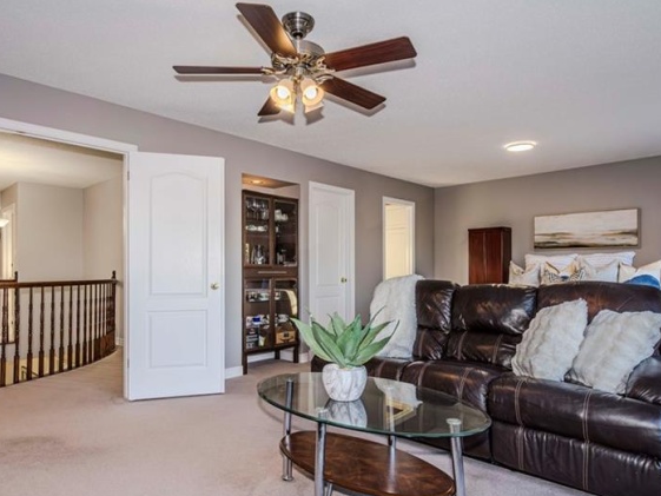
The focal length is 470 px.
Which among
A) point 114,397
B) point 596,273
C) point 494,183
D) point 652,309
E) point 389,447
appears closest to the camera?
point 389,447

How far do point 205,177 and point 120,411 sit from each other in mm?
2050

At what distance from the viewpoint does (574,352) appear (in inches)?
100

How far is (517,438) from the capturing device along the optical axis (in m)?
2.38

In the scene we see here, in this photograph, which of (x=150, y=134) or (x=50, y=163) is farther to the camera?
(x=50, y=163)

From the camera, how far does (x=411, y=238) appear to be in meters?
7.33

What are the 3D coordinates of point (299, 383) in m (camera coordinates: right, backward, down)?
(-0.16, -2.46, 0.72)

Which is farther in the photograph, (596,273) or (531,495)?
(596,273)

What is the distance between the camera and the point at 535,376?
100 inches

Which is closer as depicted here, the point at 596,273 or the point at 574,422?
the point at 574,422

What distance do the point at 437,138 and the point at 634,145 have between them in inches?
88.0

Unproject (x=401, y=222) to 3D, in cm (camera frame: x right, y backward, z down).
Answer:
(111, -749, -40)

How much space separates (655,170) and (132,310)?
6.03 m

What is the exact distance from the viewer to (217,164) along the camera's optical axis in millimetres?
4255

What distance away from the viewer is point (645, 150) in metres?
5.44

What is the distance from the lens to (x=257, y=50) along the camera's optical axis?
9.57ft

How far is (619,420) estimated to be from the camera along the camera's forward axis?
206 centimetres

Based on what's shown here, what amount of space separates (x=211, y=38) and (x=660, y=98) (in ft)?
11.3

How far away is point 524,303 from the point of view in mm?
3117

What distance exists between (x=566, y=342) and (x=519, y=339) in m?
0.49

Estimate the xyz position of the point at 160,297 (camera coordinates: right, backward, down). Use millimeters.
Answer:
(-1447, -3985, 425)

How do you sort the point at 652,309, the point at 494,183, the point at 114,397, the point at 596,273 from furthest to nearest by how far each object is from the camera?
the point at 494,183
the point at 596,273
the point at 114,397
the point at 652,309

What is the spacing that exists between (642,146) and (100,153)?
19.7 ft
